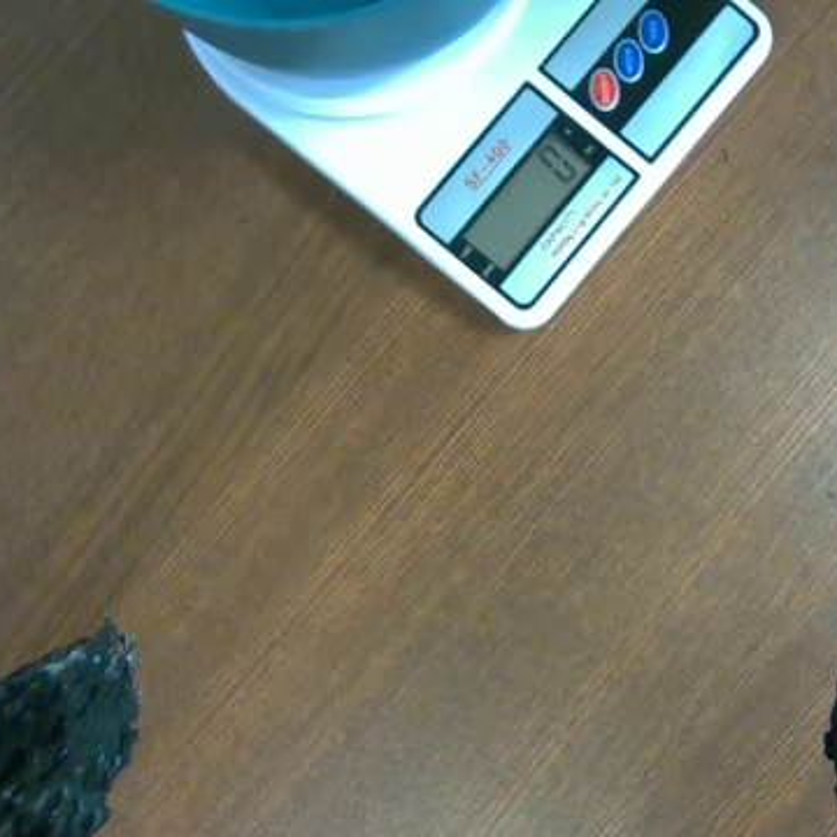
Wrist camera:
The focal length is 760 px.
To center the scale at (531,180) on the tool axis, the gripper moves 1 cm right and 3 cm up.
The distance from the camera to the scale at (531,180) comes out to 28 cm.
